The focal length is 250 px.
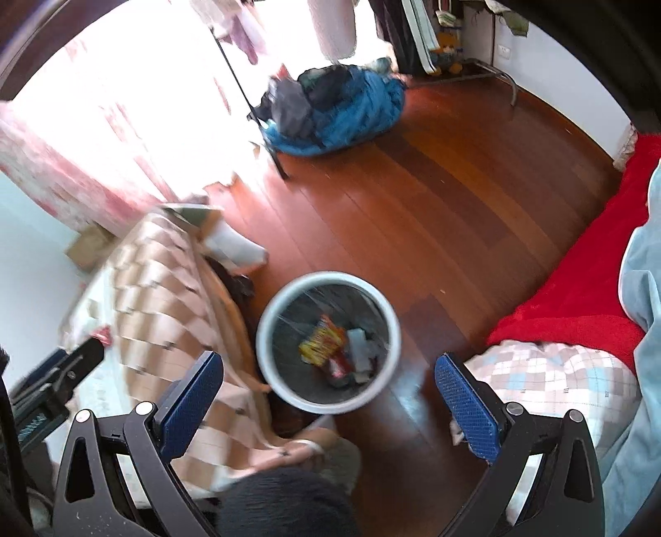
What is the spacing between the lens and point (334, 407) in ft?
1.241

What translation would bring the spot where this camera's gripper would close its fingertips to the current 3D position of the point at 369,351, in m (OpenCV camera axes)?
(0.099, 0.133, 0.462)

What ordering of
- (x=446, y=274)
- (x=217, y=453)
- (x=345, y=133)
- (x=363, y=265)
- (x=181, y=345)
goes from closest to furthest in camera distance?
1. (x=217, y=453)
2. (x=181, y=345)
3. (x=446, y=274)
4. (x=363, y=265)
5. (x=345, y=133)

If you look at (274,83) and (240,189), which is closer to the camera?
(274,83)

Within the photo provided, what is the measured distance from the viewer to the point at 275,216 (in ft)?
3.023

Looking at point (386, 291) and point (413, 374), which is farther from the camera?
point (386, 291)

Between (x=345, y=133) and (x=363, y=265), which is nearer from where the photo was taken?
(x=363, y=265)

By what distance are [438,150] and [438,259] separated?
1.619ft

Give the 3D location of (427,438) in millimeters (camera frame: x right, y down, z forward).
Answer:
(260, 413, 537)

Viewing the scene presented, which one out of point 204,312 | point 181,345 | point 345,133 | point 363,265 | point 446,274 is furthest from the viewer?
point 345,133

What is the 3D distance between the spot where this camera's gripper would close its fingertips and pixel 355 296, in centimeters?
35.9

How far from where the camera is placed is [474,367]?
33.4cm

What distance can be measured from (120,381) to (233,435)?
0.238 m

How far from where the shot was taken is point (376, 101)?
0.773 m

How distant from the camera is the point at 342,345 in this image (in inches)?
23.52

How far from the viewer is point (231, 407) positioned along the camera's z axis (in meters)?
0.318

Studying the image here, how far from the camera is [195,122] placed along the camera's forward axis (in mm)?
798

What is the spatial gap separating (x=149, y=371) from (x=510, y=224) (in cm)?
101.0

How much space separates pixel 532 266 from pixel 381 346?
0.566 m

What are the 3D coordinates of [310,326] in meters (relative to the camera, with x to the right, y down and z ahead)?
(-0.041, 0.106, 0.583)

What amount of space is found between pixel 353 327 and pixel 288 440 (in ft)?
1.113

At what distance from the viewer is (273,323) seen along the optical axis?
0.473 m

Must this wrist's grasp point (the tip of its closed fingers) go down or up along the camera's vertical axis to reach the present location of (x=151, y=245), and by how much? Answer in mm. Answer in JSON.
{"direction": "up", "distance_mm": 105}

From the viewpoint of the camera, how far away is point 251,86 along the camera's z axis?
2.721 ft

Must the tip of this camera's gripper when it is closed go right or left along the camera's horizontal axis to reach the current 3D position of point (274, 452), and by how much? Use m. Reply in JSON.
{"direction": "left", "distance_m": 0.078}

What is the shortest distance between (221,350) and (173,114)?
3.026 feet

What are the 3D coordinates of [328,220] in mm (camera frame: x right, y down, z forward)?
(1, -202, 850)
